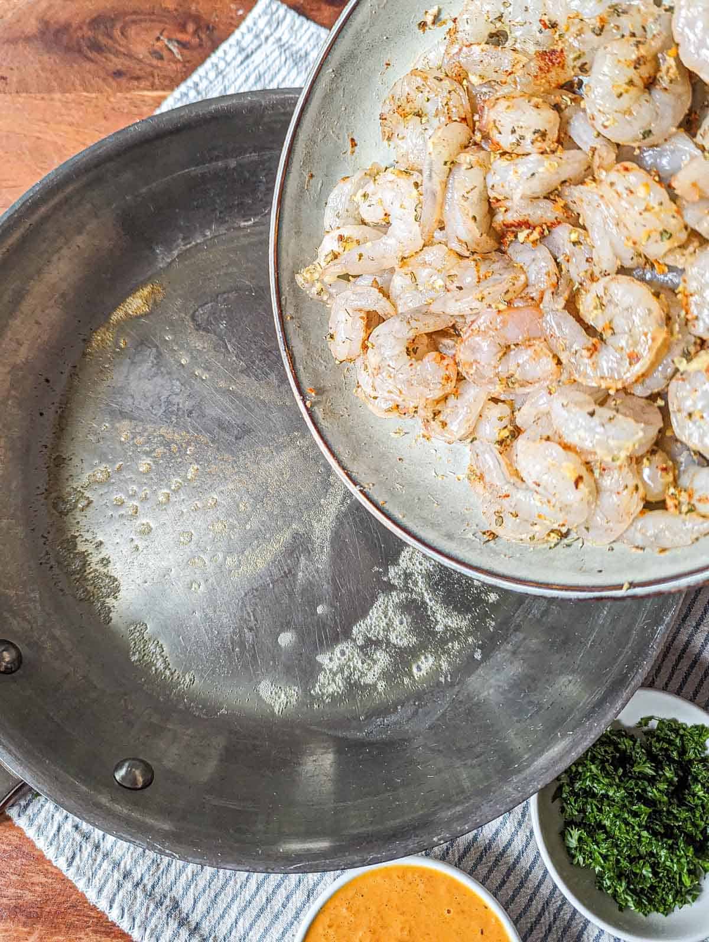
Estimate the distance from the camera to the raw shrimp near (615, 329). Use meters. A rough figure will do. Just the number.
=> 0.45
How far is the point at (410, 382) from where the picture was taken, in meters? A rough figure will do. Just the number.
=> 0.50
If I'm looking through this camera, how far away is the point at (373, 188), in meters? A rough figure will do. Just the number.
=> 0.51
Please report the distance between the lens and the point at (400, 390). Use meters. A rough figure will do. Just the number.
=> 0.50
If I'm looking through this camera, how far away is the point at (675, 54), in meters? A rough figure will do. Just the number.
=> 0.43
